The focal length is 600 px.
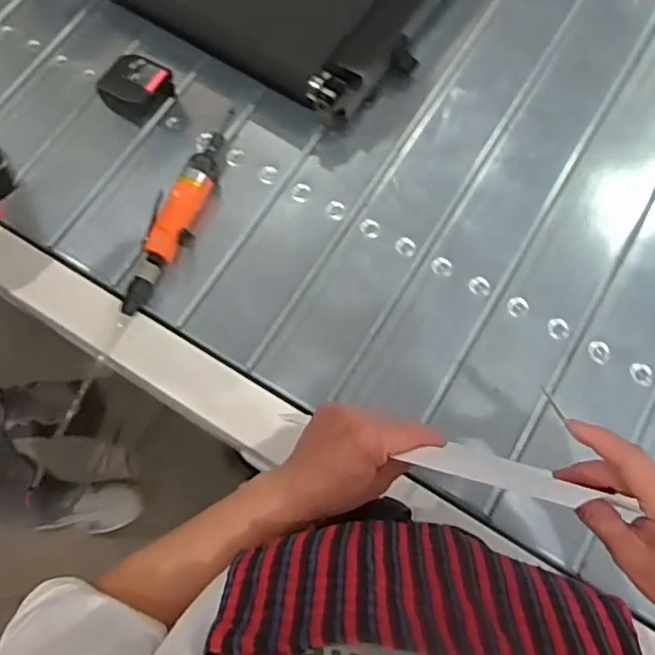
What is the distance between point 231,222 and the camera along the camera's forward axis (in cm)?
74.2

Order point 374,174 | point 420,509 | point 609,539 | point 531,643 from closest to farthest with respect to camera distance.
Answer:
point 531,643 → point 609,539 → point 420,509 → point 374,174

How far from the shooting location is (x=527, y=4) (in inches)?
33.96

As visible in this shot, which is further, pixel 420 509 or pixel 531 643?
pixel 420 509

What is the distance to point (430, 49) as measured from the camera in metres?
0.839

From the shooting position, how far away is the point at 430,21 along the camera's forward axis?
0.836 metres

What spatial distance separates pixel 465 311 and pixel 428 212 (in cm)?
13.5

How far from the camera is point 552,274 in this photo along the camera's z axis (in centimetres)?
70.6

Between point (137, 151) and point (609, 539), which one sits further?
point (137, 151)

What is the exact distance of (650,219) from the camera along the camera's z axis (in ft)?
2.393

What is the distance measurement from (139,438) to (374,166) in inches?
35.85

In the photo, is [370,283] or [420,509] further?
[370,283]

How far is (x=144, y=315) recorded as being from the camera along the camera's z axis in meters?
0.703

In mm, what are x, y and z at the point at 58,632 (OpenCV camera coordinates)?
(-140, 159, 310)

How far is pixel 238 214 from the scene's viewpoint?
744 millimetres

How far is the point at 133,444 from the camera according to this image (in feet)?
4.501

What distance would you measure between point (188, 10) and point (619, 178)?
0.623m

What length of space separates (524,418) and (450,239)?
0.228 metres

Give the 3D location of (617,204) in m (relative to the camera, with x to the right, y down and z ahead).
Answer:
(0.358, -0.153, 0.736)

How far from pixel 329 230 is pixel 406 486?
1.037ft

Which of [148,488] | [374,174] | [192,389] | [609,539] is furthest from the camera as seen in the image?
[148,488]

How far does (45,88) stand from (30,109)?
41 millimetres

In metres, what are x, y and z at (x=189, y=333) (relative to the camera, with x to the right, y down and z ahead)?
(-0.164, 0.007, 0.705)
